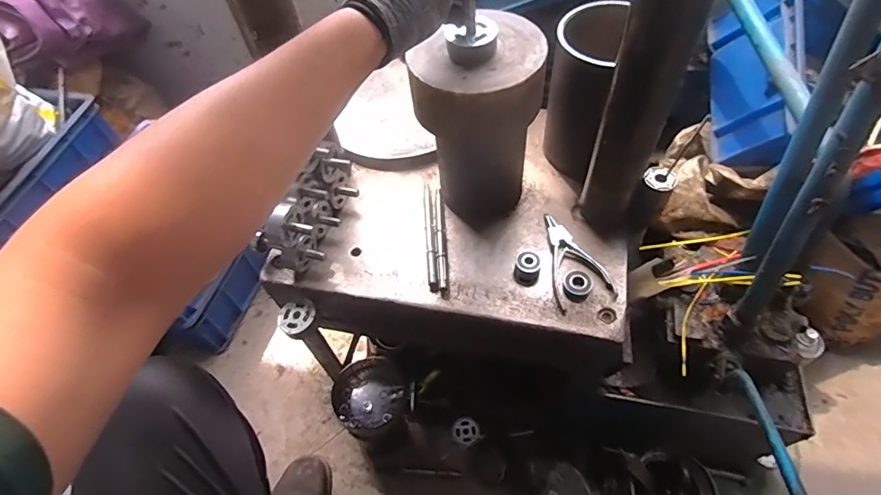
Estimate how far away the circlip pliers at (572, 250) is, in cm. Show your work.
Opposite edges: (545, 214), (617, 297)
Physical size across the line of sight ≈ 13.7 cm
Size in pixels = sqrt((617 - 545)^2 + (297 - 214)^2) = 110 px
Focal length ≈ 480 px
Distance = focal length * physical size / size in pixels = 480 * 13.7 / 110 = 59.8 cm
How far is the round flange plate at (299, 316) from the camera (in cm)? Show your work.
Opposite edges: (297, 300), (297, 338)
Physical size across the line of sight ≈ 5.0 cm
Size in pixels = 338 - 300 = 38 px
Distance = focal length * physical size / size in pixels = 480 * 5.0 / 38 = 63.2 cm
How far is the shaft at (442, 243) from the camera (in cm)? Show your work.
Opposite edges: (441, 195), (442, 297)
Physical size across the line of sight ≈ 13.3 cm
Size in pixels = sqrt((442 - 441)^2 + (297 - 195)^2) = 102 px
Distance = focal length * physical size / size in pixels = 480 * 13.3 / 102 = 62.6 cm
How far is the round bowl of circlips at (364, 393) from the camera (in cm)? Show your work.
Opposite edges: (372, 356), (372, 440)
Physical size across the line of sight ≈ 14.8 cm
Size in pixels = 440 - 356 = 84 px
Distance = focal length * physical size / size in pixels = 480 * 14.8 / 84 = 84.6 cm
